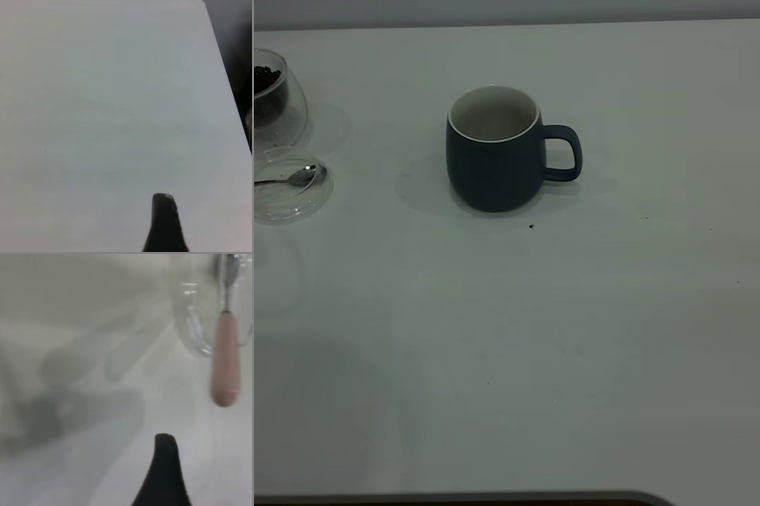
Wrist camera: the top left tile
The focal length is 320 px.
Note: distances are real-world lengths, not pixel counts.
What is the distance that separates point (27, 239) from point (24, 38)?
40.4 centimetres

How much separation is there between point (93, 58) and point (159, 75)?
0.441ft

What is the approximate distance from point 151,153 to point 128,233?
13.4 centimetres

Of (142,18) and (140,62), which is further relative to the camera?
(142,18)

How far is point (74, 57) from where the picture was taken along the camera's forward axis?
633mm

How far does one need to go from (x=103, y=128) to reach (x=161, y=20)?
0.309 meters

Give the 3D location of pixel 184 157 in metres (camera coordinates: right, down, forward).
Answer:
(0.096, 0.052, 0.528)

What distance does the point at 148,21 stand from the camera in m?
0.703

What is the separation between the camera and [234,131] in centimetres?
56.2

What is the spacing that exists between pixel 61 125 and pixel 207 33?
14.76 inches

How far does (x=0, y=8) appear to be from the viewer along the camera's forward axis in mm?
691

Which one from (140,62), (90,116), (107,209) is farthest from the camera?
(140,62)

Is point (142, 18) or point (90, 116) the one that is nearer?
point (90, 116)

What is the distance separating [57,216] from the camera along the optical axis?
1.512 feet

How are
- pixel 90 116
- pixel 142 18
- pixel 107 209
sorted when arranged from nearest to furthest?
1. pixel 107 209
2. pixel 90 116
3. pixel 142 18

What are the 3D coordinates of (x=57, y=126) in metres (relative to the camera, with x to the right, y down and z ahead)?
(-0.118, 0.001, 0.543)

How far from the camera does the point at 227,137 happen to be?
1.821 feet

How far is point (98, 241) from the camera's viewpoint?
0.446m

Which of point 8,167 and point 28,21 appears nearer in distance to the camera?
point 8,167

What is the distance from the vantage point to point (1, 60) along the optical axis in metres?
0.614

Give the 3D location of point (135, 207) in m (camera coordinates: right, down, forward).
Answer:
(0.014, 0.122, 0.477)

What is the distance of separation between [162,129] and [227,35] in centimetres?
59.4

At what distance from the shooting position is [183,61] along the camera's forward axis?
0.645m
